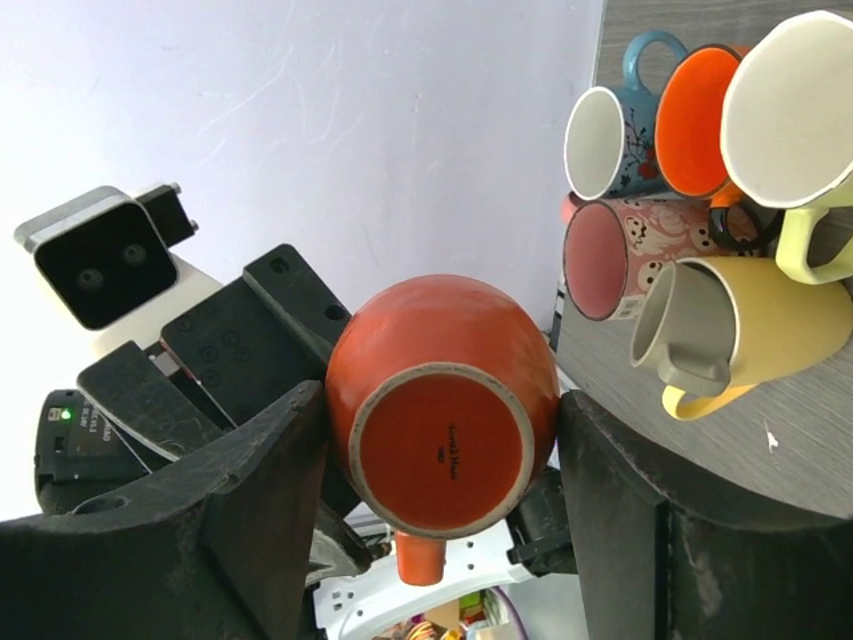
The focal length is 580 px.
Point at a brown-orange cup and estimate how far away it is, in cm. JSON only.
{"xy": [440, 379], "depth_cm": 11.8}
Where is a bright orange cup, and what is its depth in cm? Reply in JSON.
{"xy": [688, 120], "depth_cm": 36.4}
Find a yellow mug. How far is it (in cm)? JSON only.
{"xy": [825, 80], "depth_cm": 24.2}
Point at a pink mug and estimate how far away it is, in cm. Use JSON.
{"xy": [625, 234], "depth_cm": 37.5}
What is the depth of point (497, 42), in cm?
63.2
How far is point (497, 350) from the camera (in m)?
0.125
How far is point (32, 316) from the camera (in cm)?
59.6
